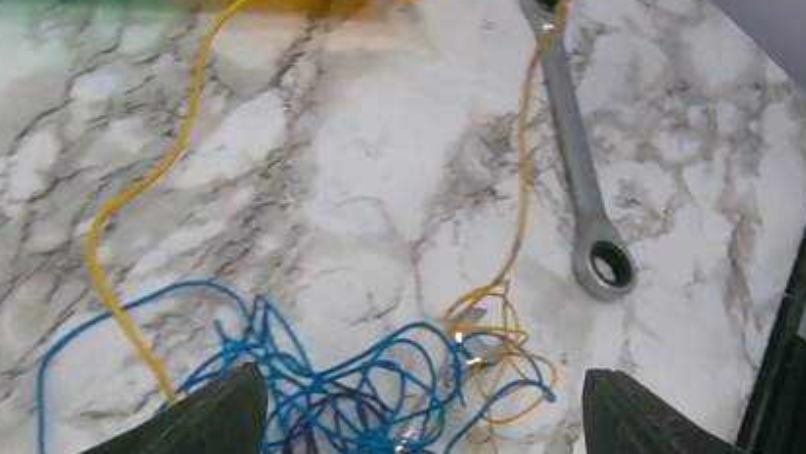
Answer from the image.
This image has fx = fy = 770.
**Answer true or false: in the wrist camera view, the gripper is to the right of the small wrench located at [605, 271].**
False

**When the gripper slides sideways to push the small wrench located at [605, 271], which side of the gripper leads, right or left, from the camera's view?**
Right

